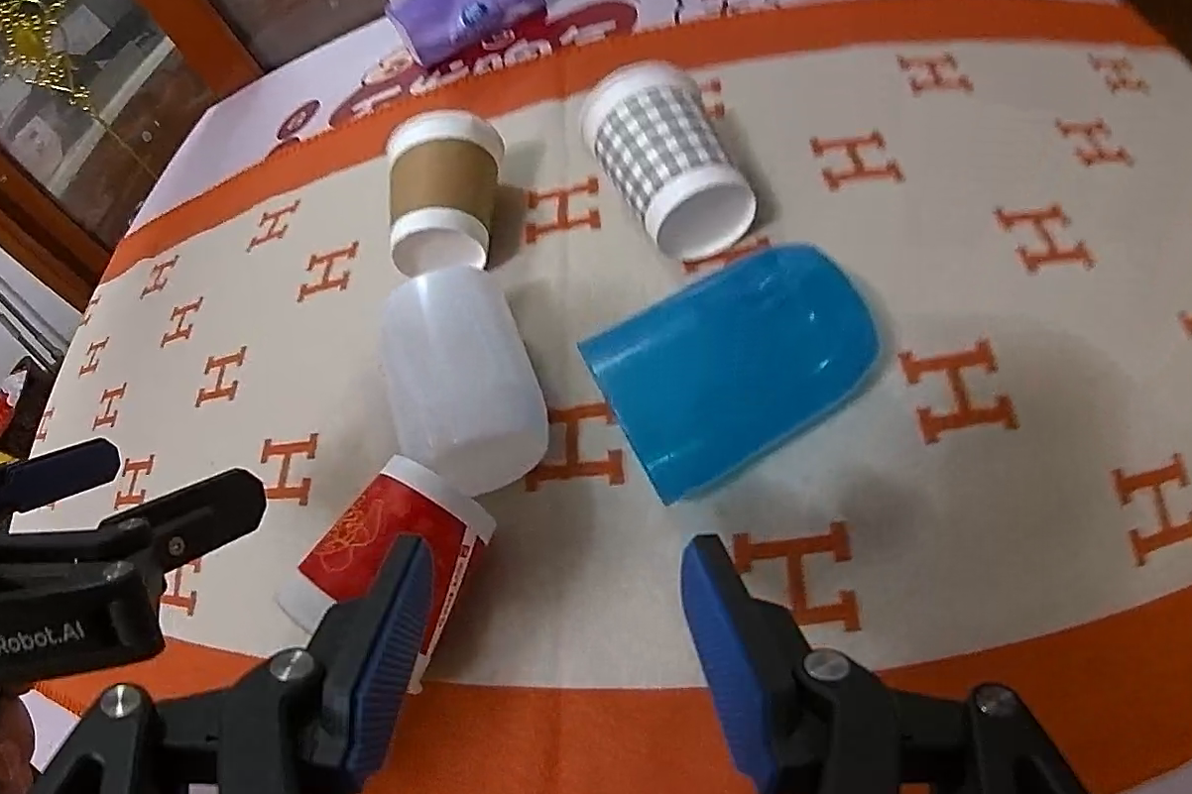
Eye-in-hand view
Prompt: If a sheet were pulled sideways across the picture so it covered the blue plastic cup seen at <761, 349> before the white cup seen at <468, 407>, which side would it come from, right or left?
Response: right

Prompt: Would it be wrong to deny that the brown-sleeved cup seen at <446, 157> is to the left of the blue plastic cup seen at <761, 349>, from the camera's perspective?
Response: yes

